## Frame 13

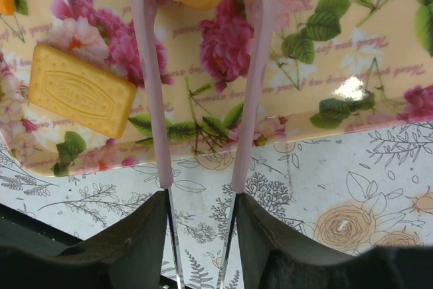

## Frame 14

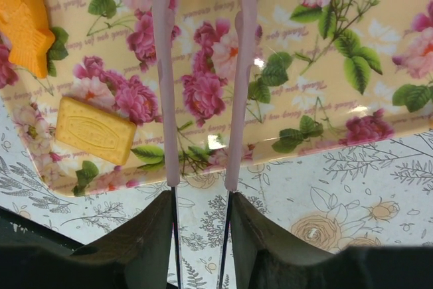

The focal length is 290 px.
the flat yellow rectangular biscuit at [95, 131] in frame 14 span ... 57 mm
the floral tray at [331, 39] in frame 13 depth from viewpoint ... 145 mm
